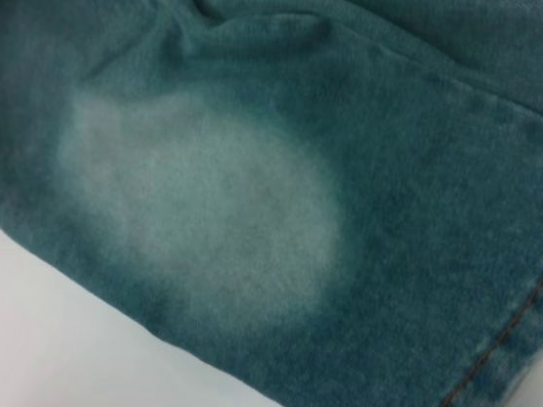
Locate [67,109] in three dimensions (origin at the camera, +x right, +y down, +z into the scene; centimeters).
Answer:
(-11.2, -5.2, 33.3)

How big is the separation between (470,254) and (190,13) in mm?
176

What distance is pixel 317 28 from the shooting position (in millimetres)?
271

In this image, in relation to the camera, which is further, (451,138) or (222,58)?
(222,58)

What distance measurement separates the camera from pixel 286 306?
10.04 inches

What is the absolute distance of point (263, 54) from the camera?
281 millimetres

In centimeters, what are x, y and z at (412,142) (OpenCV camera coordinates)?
(6.0, -2.6, 25.2)

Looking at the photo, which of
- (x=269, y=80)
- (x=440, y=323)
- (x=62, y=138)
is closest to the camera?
(x=440, y=323)

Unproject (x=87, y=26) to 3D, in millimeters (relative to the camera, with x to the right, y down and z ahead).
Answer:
(-104, -100, 343)

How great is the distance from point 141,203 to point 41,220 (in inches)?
2.37

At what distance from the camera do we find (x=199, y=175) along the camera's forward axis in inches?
11.32

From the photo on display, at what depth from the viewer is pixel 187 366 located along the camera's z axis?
27.0cm

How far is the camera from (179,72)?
30.2 cm

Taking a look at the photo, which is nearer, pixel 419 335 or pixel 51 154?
pixel 419 335

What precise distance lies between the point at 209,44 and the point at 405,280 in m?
0.149

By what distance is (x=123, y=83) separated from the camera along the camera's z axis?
317 millimetres

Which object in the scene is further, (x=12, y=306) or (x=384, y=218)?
(x=12, y=306)

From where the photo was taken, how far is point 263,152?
0.276m

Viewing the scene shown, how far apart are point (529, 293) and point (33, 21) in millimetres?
315

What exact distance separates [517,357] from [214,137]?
16.3cm

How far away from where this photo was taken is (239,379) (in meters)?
0.255

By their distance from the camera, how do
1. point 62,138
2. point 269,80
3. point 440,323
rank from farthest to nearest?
point 62,138 > point 269,80 > point 440,323

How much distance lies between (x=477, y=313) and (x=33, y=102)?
0.266 m
